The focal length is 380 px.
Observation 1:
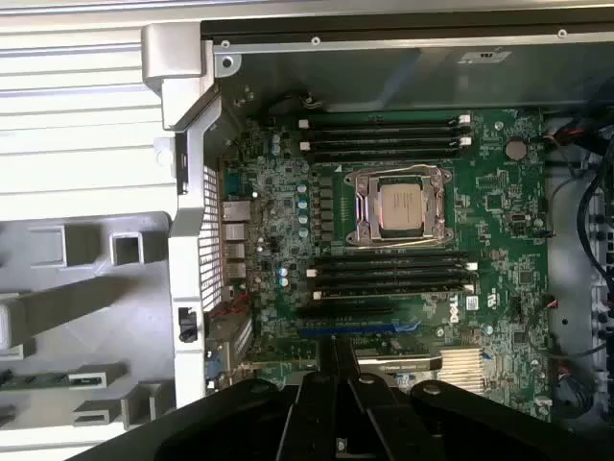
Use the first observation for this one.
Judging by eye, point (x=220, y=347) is 10 in from the camera.
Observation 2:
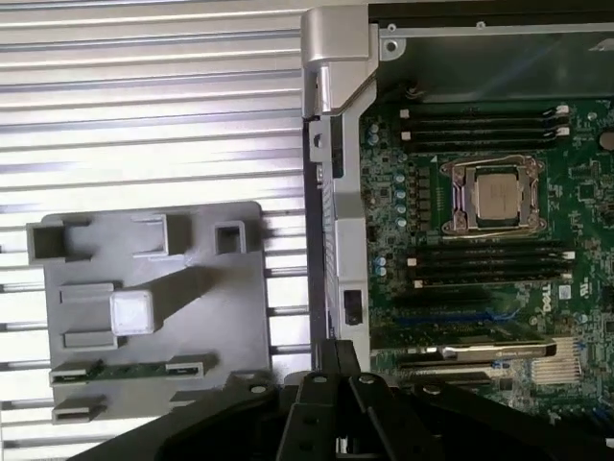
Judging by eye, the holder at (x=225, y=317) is 15 in from the camera.
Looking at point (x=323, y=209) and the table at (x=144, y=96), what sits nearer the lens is point (x=323, y=209).
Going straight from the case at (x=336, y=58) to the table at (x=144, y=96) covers 10 in.
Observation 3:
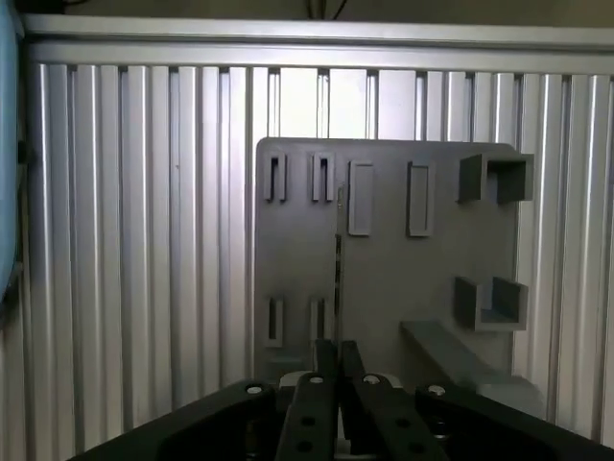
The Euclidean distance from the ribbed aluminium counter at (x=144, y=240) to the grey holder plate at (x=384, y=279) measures 8 in.
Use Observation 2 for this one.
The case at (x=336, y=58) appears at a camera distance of 8 in.
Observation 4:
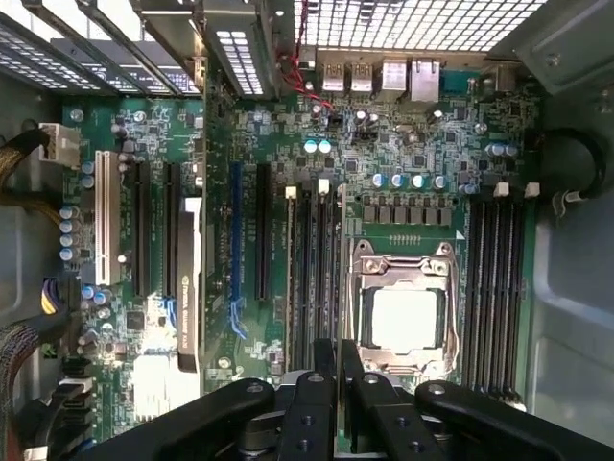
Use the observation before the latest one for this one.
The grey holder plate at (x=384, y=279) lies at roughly 12 in from the camera.
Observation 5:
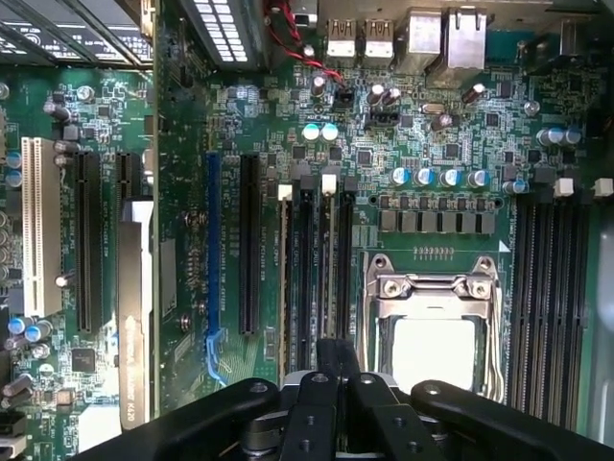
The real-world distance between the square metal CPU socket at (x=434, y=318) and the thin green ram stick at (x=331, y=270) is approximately 2 in.
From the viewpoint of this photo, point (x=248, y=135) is 8 in away.
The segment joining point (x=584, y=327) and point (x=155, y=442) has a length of 9 in.
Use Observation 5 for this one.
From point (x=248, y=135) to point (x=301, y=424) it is 6 in.
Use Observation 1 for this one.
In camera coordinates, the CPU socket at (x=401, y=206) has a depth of 14 in.
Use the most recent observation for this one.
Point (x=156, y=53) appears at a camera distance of 5 in.
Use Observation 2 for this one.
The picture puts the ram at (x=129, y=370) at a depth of 14 in.
